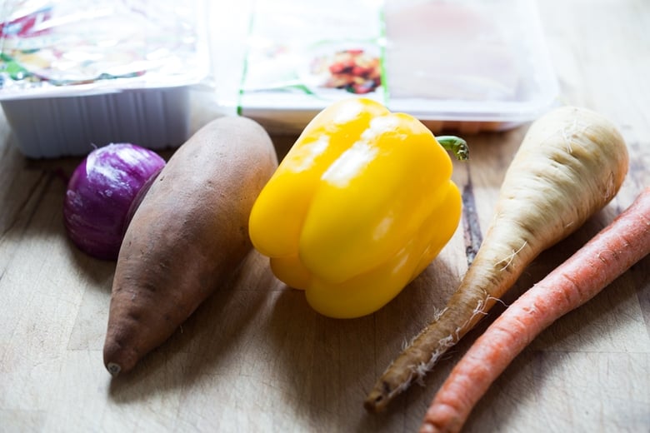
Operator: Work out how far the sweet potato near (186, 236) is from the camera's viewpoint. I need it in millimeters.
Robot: 556 mm
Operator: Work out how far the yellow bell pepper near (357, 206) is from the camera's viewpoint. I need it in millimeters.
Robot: 535 mm
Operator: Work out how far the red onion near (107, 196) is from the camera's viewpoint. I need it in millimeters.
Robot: 589 mm
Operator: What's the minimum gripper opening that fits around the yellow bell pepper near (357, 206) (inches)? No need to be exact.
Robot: 3 in
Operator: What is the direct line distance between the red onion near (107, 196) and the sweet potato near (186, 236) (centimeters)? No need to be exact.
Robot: 6 cm
